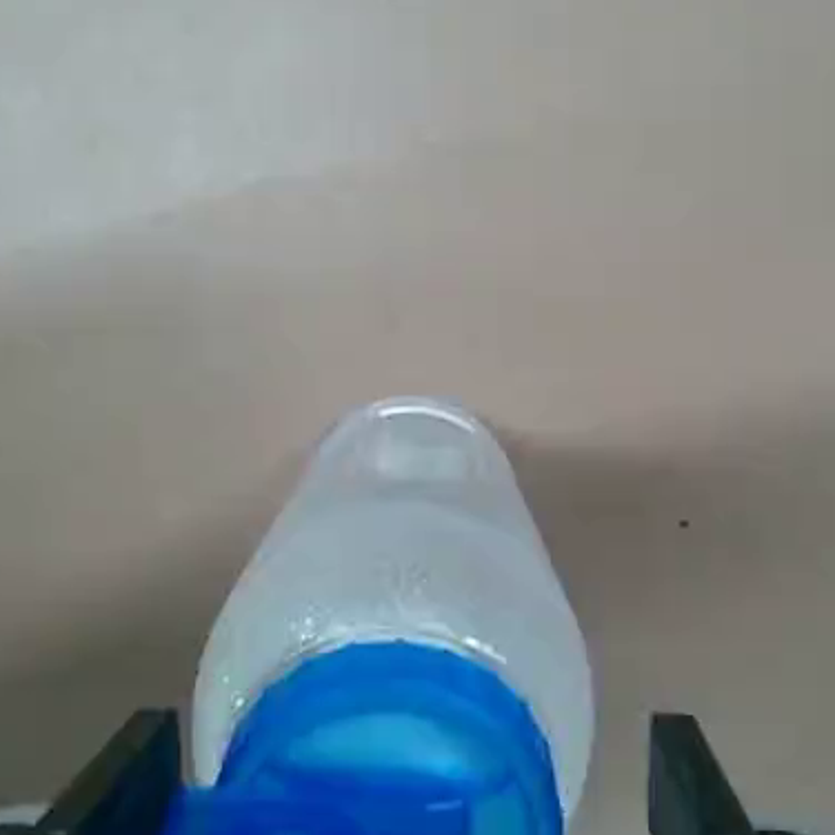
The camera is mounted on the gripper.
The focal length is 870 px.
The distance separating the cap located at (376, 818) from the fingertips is 0.030 m.
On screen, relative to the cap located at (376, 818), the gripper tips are higher.
